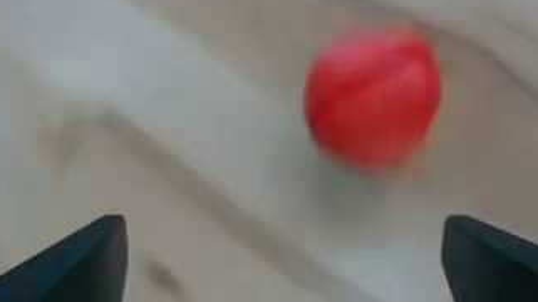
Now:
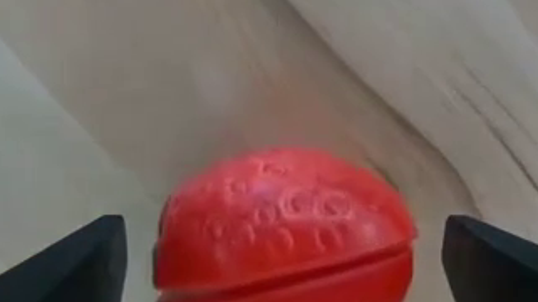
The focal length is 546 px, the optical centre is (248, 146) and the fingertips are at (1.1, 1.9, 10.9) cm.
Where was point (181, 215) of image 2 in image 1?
[316, 74]
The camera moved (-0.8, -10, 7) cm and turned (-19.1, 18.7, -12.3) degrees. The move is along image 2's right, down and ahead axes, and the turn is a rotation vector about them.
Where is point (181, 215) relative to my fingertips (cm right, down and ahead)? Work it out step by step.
Same point in image 1: (316, 74)
Lens distortion: small
Without the rotation = (316, 74) rotated by (19.1, -18.7, 12.3) degrees = (170, -131)
Parallax in y = -131 − 215 = -346 px
Pixels from centre = -131 − 146 = -277 px
Depth = (focal length × move down − pixels from centre × move ahead) / parallax = (546 × (-10) − (-277) × 7) / (-346) = (-5460 − (-1939)) / (-346) = -3521 / (-346) = 10.2 cm
Right of the camera = (x − centre x) × depth / focal length = (181 − 248) × 10.2 / 546 = -1.3 cm
Down from the camera = (y − centre y) × depth / focal length = (215 − 146) × 10.2 / 546 = 1.3 cm
Offset = (right, down, depth) − fingertips = (-1.3, 1.3, 10.2) − (1.1, 1.9, 10.9) = (-2.4, -0.6, -0.7) cm
Is that point where the fingertips would close? maybe
